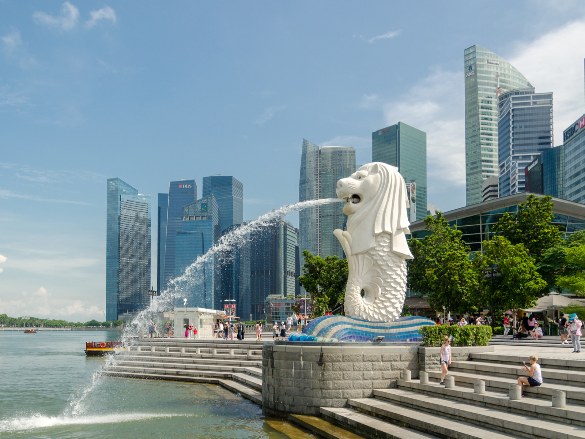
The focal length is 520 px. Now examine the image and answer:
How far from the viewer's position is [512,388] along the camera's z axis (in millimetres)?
10289

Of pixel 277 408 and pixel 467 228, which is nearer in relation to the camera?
pixel 277 408

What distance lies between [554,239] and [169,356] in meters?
25.5

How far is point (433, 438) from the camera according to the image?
9.86m

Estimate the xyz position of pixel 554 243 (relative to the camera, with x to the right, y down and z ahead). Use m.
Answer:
(17.27, 1.61, 34.07)

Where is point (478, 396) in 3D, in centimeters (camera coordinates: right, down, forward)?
(391, 372, 1089)

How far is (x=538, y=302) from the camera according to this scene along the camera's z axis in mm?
29074

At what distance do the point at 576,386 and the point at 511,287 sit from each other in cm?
1814

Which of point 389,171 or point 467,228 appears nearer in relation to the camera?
point 389,171

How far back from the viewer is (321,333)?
15135mm

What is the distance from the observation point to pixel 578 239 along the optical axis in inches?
1265

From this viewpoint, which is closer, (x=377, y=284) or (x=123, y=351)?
(x=377, y=284)

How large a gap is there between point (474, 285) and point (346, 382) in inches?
737

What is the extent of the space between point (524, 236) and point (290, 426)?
27.2 metres

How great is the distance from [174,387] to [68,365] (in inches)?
672

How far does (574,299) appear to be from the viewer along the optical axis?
95.9ft

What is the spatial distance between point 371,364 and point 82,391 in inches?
508

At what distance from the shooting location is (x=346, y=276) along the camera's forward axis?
40877mm

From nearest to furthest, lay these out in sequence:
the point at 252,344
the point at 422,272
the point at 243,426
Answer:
the point at 243,426 → the point at 252,344 → the point at 422,272

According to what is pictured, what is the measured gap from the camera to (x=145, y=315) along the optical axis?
4014cm

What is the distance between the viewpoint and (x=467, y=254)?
33108mm

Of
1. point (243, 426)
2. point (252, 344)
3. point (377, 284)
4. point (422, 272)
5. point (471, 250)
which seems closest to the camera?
point (243, 426)

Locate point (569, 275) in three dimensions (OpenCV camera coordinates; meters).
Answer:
(15.92, 3.21, 29.65)
